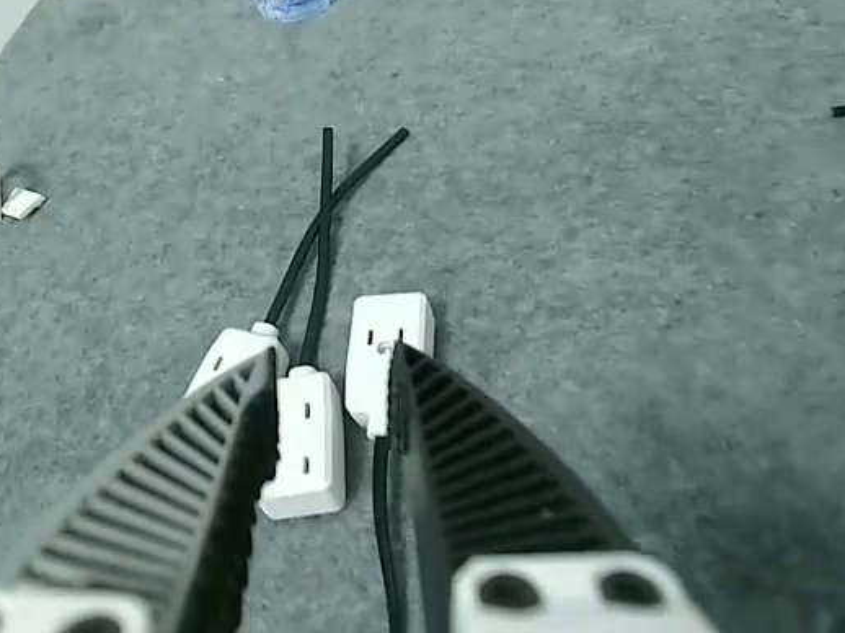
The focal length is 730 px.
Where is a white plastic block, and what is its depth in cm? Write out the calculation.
Position in the image: (309, 486)
Edge pixels: (302, 367), (302, 516)
Span in pixels = 516 − 367 = 149 px
True span ≈ 5.0 cm
Distance from the camera = focal length × true span ÷ span in pixels = 730 × 5.0 ÷ 149 = 24.5 cm
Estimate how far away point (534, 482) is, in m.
0.092
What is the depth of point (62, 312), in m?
0.348
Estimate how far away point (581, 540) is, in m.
0.082
